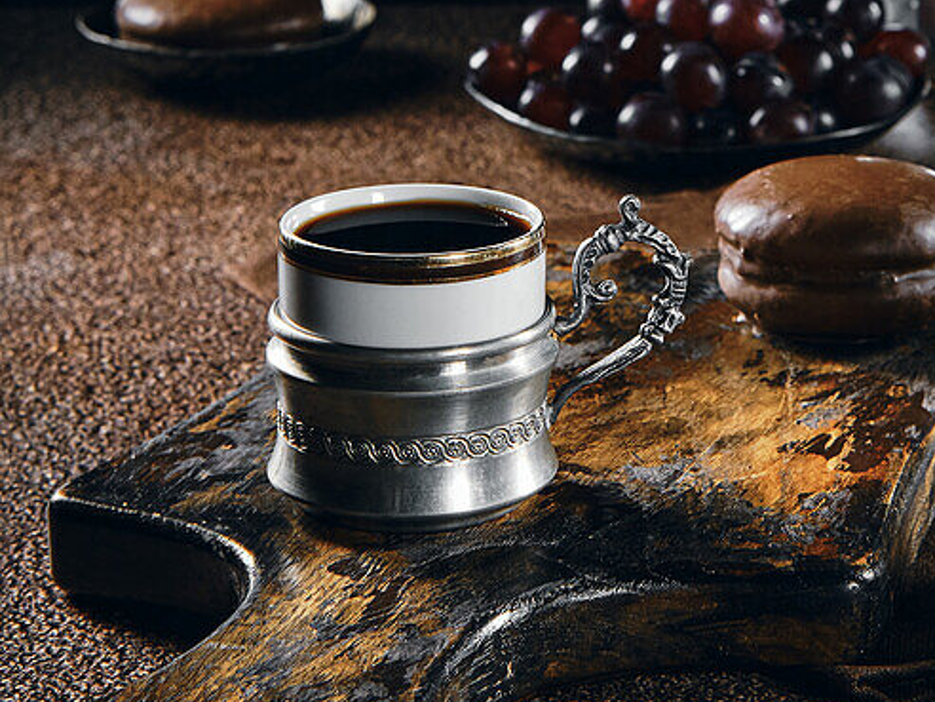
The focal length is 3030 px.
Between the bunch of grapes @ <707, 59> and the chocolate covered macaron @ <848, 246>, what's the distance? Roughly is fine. Approx. 9 in
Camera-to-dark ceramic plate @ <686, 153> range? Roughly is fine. Approx. 38 in
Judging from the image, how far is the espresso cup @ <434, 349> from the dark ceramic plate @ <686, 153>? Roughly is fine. Approx. 12 in
